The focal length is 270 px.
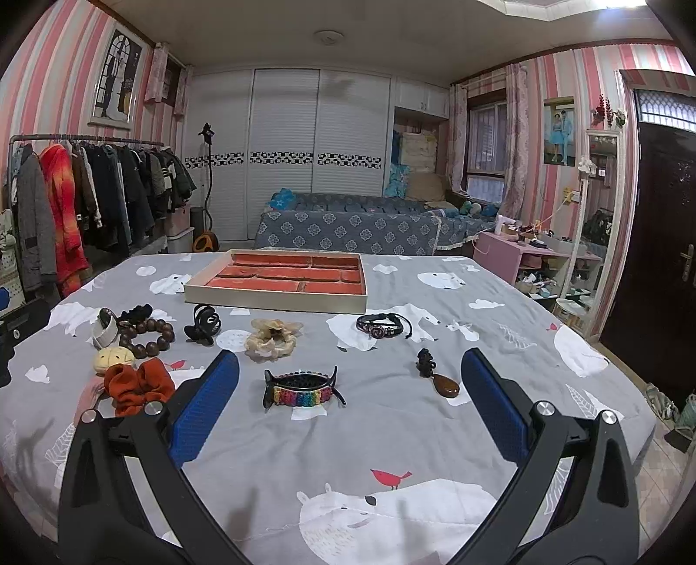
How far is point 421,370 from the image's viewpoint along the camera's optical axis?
0.994 ft

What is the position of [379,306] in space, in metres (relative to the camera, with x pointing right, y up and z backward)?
(0.057, -0.052, -0.465)

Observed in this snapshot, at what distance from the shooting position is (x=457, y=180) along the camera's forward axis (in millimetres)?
3357

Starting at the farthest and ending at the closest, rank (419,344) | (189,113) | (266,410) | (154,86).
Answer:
1. (189,113)
2. (154,86)
3. (419,344)
4. (266,410)

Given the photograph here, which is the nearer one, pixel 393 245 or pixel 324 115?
pixel 393 245

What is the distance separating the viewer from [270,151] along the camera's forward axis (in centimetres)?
328.6

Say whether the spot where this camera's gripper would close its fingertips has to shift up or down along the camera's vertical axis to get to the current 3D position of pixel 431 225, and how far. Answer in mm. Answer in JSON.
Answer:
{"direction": "up", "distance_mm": 411}

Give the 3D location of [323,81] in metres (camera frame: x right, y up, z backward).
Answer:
(-0.326, 2.708, -3.001)

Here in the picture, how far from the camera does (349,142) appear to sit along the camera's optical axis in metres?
3.416

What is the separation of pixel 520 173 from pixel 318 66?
2.956m

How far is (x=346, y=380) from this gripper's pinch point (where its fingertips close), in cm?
18.0

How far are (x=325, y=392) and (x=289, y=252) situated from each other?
17.66 inches

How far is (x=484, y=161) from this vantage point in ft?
10.080

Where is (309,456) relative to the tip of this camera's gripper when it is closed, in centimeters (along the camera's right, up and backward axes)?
(-3.3, -11.5, -6.0)

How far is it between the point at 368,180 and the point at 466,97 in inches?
75.67

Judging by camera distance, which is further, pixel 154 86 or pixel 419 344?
pixel 154 86

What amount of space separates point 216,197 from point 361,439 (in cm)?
385.5

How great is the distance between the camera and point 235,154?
3199 millimetres

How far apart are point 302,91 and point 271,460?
3.953 meters

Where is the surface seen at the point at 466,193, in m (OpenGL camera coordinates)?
(1.669, 1.155, -3.370)

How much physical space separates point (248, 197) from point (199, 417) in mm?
3814

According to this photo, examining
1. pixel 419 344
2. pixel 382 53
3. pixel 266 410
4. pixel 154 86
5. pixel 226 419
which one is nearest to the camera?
pixel 226 419

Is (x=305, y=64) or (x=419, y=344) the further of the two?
(x=305, y=64)

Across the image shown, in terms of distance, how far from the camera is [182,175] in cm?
221.7

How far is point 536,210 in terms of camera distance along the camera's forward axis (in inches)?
83.57

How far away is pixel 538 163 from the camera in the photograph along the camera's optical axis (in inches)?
77.65

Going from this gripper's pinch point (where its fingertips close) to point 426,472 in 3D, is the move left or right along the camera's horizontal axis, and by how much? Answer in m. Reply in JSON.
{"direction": "right", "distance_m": 0.065}
